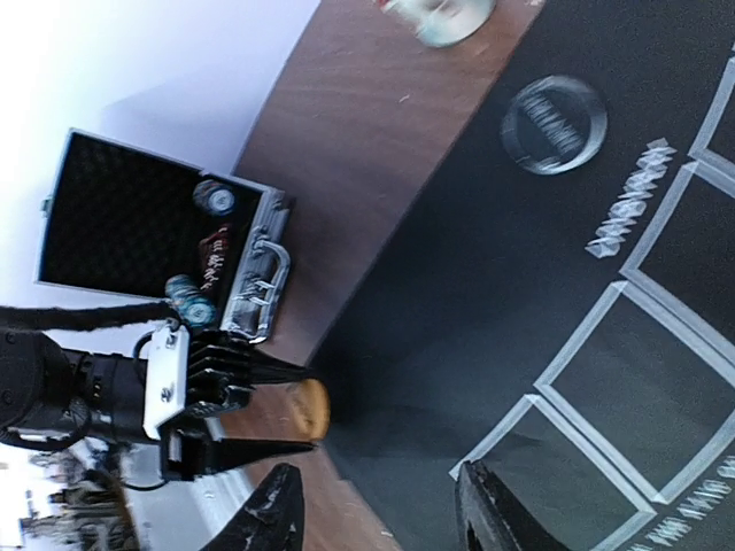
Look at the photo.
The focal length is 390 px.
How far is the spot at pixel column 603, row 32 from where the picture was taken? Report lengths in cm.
18.5

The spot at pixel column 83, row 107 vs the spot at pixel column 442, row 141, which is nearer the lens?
spot at pixel column 442, row 141

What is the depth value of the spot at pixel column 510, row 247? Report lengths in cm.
22.0

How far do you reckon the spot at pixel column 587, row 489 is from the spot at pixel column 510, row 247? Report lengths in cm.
14.4

